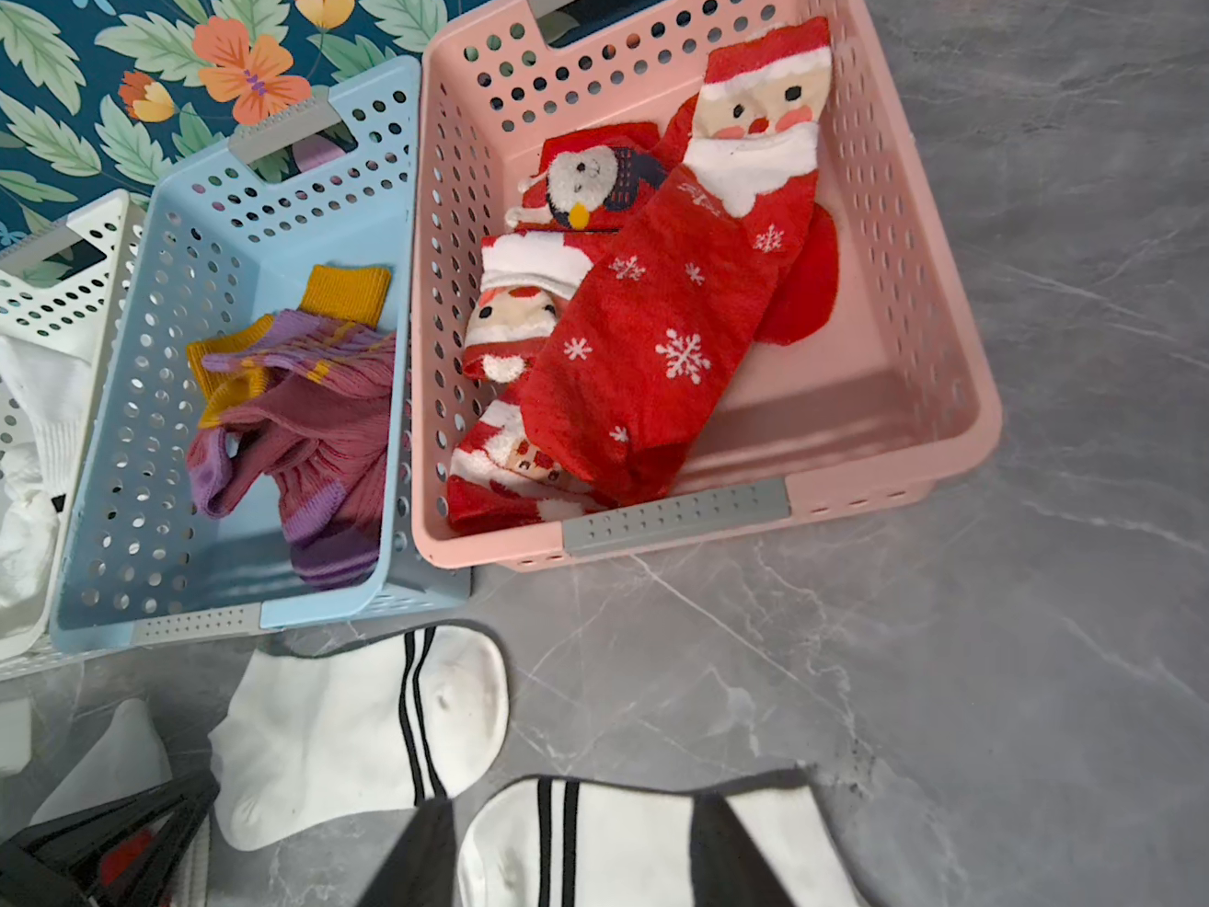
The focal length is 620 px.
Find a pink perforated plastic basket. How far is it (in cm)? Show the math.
Pixel: (859, 413)
Edge pixels: (413, 285), (931, 195)
Size in pixels = √((931 − 413)² + (285 − 195)²) = 526 px
Physical size ≈ 21.6 cm
Distance from the camera = focal length × physical size / size in pixels = 620 × 21.6 / 526 = 25.5 cm
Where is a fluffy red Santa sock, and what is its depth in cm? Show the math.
Pixel: (657, 328)
Edge pixels: (569, 472), (828, 44)
Size in pixels = √((828 − 569)² + (472 − 44)²) = 500 px
Physical size ≈ 22.3 cm
Distance from the camera = focal length × physical size / size in pixels = 620 × 22.3 / 500 = 27.7 cm
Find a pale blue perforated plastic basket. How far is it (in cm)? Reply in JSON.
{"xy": [166, 574], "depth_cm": 37.1}
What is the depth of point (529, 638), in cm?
31.0
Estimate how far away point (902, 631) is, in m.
0.25
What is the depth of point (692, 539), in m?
0.22
